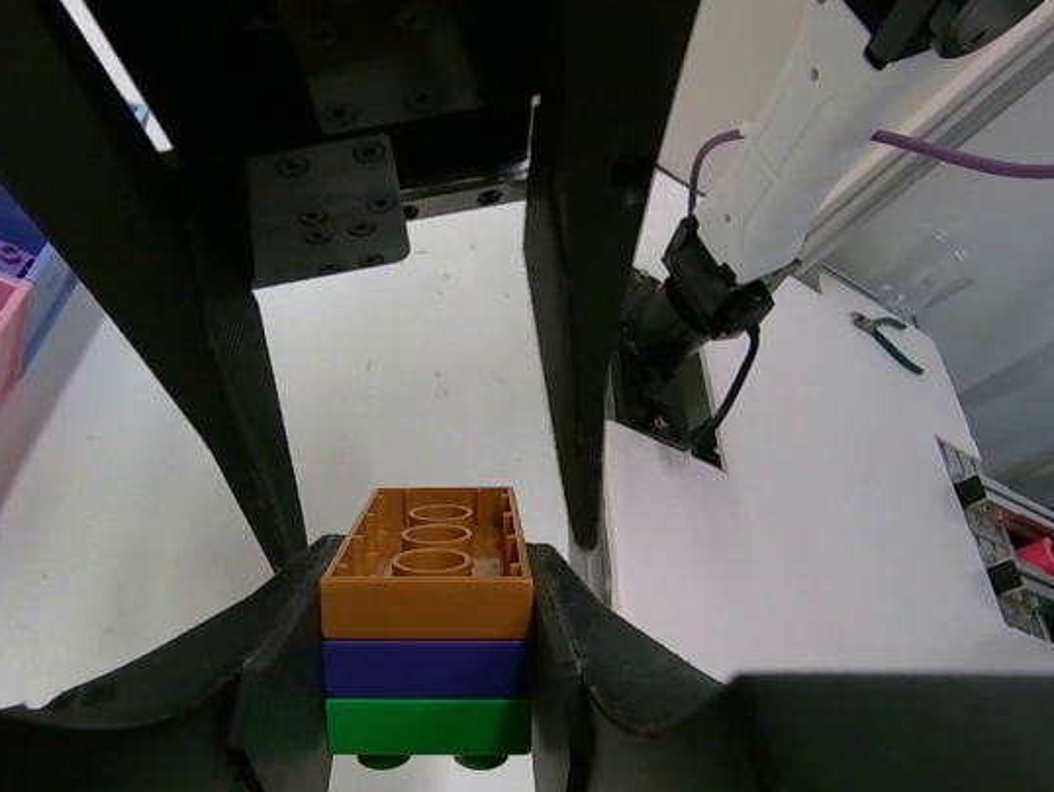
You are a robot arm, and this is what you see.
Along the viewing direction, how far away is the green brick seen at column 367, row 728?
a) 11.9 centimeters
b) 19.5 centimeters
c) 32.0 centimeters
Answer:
a)
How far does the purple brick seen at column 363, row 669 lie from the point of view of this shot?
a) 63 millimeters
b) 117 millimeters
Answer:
b)
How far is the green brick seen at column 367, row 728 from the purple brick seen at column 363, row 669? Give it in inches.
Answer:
0.4 inches
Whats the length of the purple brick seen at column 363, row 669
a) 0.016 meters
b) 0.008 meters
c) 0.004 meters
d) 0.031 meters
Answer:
d)
